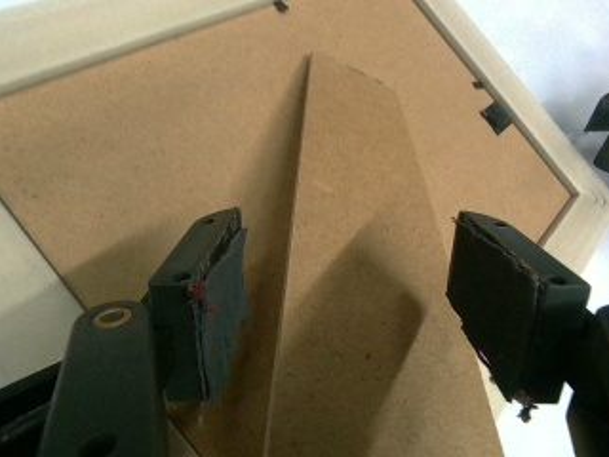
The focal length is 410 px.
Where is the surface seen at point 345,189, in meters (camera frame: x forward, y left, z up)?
(0.115, -0.011, 0.011)

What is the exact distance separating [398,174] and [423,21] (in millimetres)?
117

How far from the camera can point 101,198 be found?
0.120 metres

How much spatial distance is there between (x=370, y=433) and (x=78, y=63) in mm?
133

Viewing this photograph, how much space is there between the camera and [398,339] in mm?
89

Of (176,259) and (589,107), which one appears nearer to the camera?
(176,259)

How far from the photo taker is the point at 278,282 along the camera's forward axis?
10.8 cm

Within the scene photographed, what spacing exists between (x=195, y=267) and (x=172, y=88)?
9.0 centimetres

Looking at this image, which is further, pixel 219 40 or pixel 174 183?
pixel 219 40

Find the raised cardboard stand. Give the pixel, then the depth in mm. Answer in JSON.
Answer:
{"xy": [354, 265], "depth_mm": 96}

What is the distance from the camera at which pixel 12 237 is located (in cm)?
10.5

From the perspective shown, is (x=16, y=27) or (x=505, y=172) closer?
(x=16, y=27)

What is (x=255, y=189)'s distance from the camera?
130mm

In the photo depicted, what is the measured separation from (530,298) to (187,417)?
0.074 m

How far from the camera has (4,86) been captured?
117mm

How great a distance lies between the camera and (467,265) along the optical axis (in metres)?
0.091

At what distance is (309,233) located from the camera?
3.82 inches

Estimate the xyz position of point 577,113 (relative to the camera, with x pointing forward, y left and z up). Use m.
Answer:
(0.264, -0.177, 0.075)
